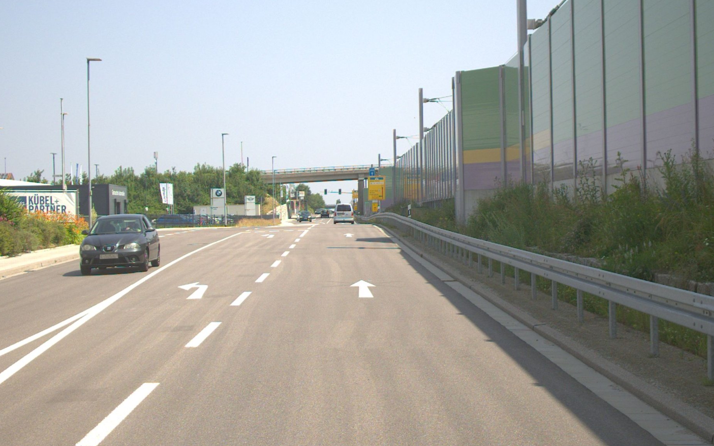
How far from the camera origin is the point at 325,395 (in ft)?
36.0

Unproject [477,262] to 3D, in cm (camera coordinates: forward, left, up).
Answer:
(3207, -291, -94)

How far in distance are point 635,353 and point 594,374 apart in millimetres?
1335

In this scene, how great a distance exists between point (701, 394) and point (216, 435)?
3.99m

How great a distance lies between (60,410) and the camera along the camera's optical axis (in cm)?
1020

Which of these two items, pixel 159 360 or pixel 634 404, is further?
pixel 159 360

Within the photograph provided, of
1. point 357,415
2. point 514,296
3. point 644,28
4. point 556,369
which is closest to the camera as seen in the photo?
point 357,415

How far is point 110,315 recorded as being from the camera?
772 inches

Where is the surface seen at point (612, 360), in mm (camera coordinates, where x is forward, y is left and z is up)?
(12904, -2480, -1328)

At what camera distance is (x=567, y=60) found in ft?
118

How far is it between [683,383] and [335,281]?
51.5ft

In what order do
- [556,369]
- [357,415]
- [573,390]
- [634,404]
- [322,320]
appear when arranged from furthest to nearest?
[322,320] > [556,369] > [573,390] > [634,404] > [357,415]

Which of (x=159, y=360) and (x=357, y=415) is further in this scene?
(x=159, y=360)

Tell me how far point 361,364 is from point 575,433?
4149 millimetres

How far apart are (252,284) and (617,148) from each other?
29.7 ft

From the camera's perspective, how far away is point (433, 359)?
13.5 meters

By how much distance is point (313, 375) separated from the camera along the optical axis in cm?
1217

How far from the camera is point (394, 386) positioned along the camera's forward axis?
1164cm

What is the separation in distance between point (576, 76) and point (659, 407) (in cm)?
2521

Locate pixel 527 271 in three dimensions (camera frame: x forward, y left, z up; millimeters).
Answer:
(25538, -3274, -915)

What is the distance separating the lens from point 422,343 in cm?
1501

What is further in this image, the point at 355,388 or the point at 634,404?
the point at 355,388

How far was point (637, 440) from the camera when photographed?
349 inches
